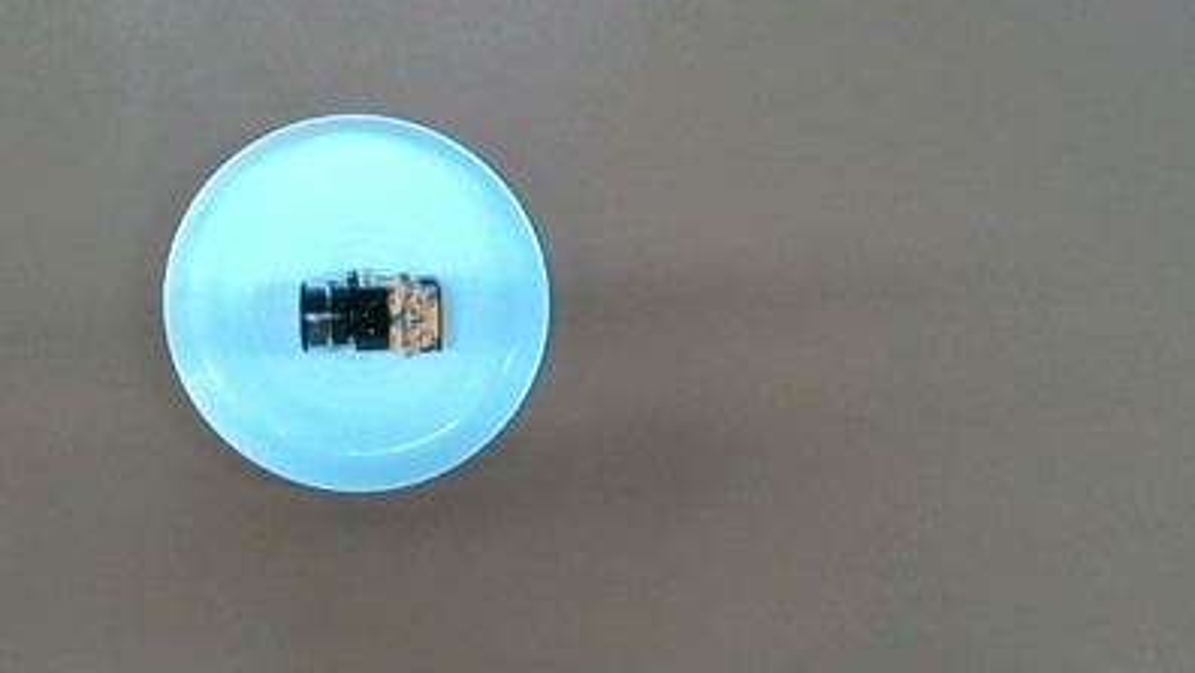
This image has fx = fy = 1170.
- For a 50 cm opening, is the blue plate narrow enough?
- Yes
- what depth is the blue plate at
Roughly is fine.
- I'd estimate 59 cm.
